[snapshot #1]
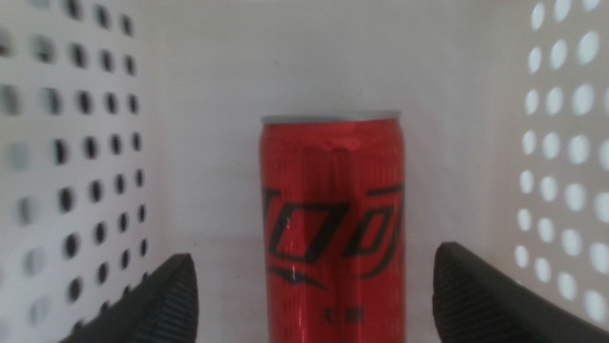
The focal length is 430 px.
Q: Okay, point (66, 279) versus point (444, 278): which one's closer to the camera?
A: point (444, 278)
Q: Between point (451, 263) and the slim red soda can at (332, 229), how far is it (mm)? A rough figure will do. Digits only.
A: 51
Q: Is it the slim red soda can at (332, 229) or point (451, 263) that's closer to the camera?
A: point (451, 263)
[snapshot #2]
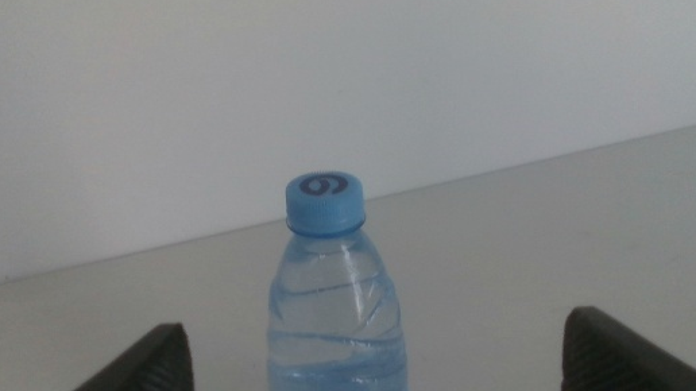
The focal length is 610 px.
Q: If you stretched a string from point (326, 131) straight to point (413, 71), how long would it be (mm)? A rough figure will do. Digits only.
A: 95
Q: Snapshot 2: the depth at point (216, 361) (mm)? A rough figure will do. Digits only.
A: 401
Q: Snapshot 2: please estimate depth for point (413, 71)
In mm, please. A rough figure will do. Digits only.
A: 551
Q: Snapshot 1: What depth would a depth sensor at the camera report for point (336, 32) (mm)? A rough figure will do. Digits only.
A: 190
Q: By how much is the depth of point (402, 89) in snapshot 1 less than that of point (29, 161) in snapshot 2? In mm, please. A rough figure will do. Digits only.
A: 286
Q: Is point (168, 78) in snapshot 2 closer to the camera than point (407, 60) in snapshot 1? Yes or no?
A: No
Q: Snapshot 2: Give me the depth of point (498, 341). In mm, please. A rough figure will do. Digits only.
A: 399
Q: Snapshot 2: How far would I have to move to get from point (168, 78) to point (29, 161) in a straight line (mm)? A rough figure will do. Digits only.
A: 121
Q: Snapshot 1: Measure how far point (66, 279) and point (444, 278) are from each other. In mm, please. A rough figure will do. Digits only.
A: 117
